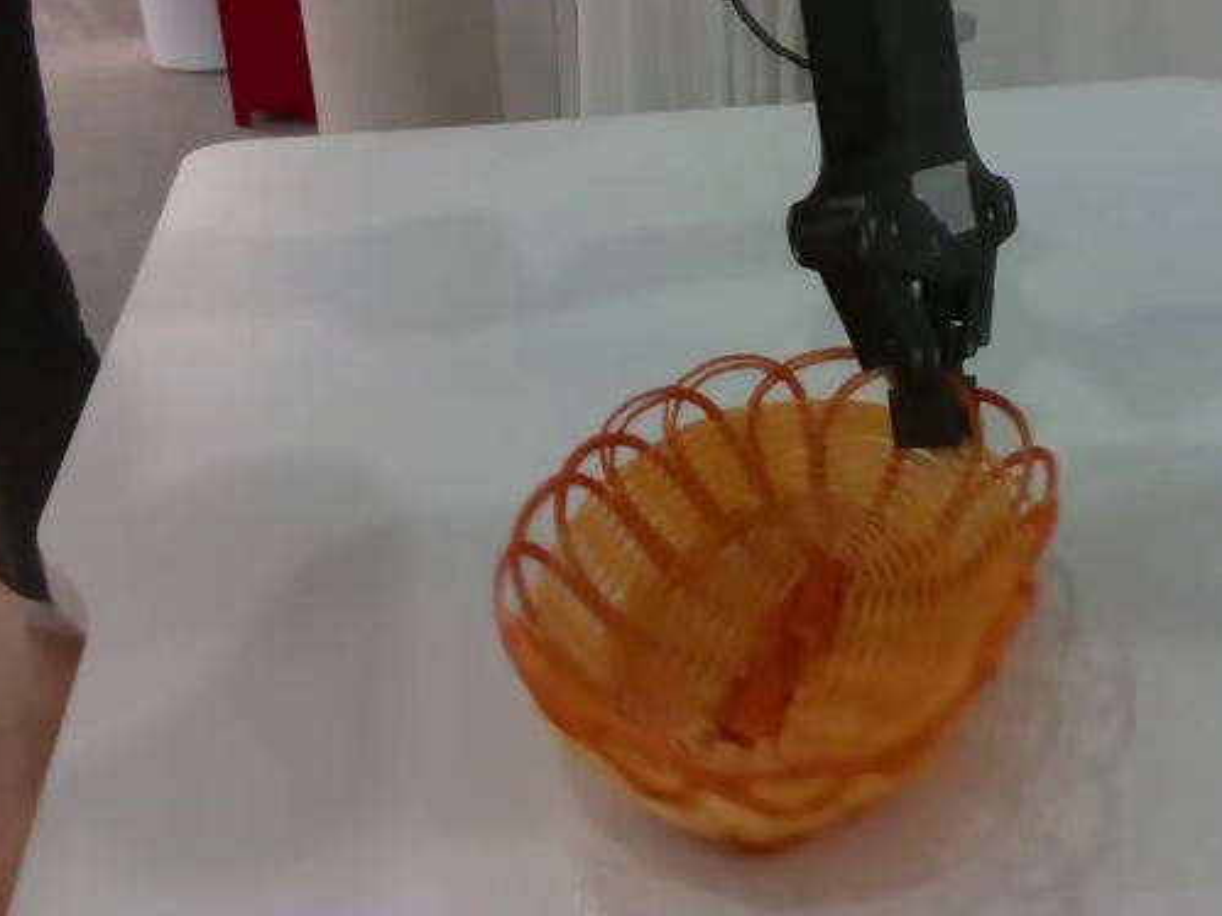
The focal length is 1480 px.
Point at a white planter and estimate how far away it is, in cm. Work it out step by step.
Location: (405, 52)
Opposite edges: (310, 44), (496, 33)
Size in pixels = sqrt((496 - 310)**2 + (44 - 33)**2) = 186 px
Physical size ~ 30.1 cm
Distance = focal length * physical size / size in pixels = 1480 * 30.1 / 186 = 239.5 cm
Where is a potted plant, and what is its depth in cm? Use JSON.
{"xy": [397, 3], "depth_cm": 238.3}
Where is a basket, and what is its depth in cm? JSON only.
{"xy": [757, 603], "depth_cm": 40.0}
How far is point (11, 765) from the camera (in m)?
1.352
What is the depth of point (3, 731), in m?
1.395
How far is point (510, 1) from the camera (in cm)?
253.7
